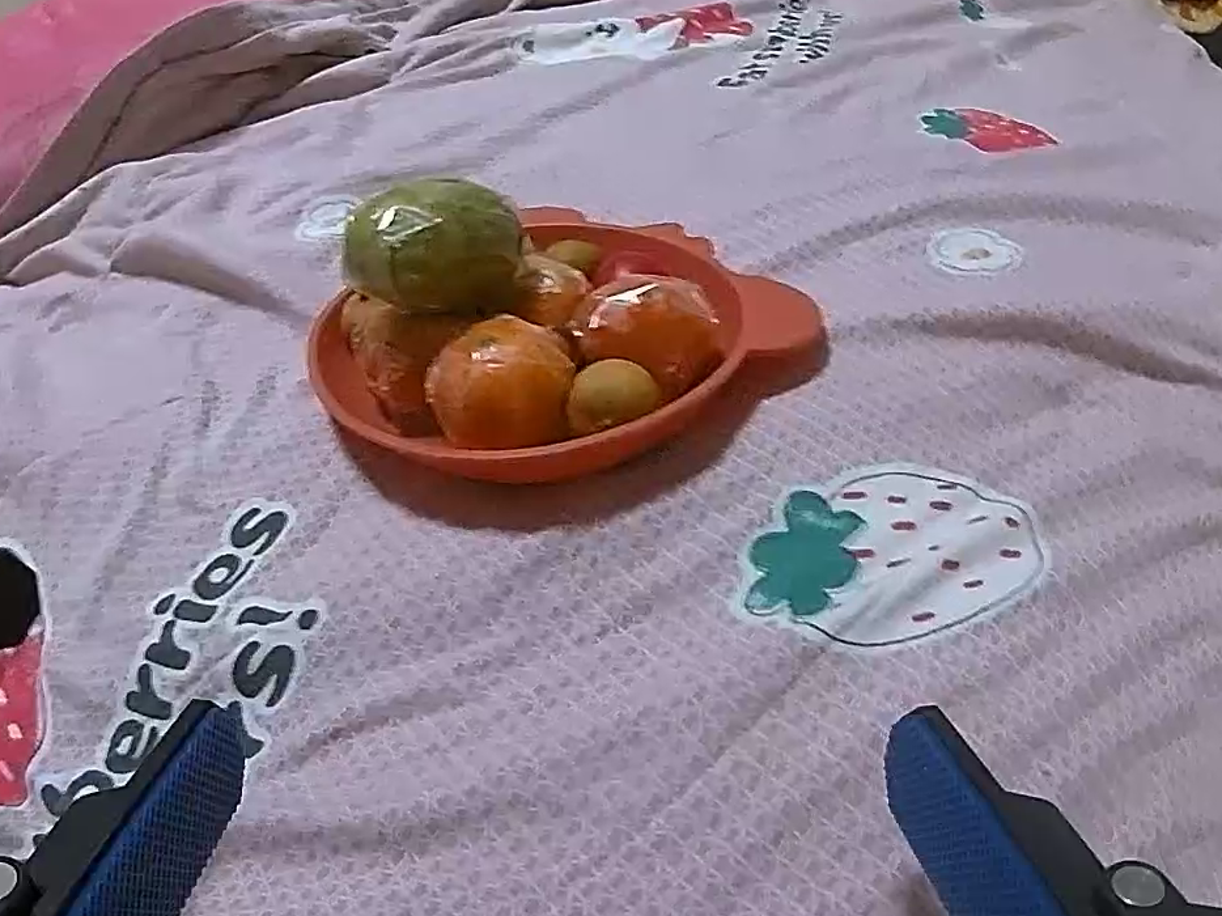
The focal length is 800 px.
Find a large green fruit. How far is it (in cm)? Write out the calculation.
Pixel: (429, 246)
Endpoints: (344, 246), (521, 246)
Size in the image = 521 − 344 = 177 px
Actual size ≈ 5.3 cm
Depth = focal length × actual size ÷ size in the image = 800 × 5.3 ÷ 177 = 24.0 cm
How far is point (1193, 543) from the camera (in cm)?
16.7
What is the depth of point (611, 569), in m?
0.196
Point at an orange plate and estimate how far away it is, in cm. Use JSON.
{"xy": [764, 317], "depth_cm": 23.0}
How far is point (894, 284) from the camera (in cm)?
25.1
